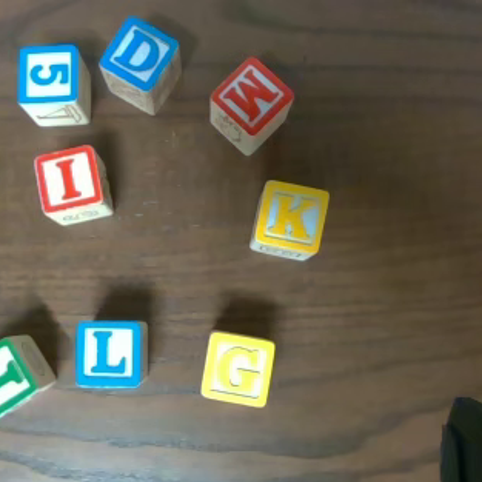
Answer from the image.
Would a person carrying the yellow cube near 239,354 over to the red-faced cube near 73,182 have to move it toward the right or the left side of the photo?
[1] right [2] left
2
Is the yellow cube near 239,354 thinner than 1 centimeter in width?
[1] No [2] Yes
1
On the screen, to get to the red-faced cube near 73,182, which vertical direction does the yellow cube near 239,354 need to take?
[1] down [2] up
2
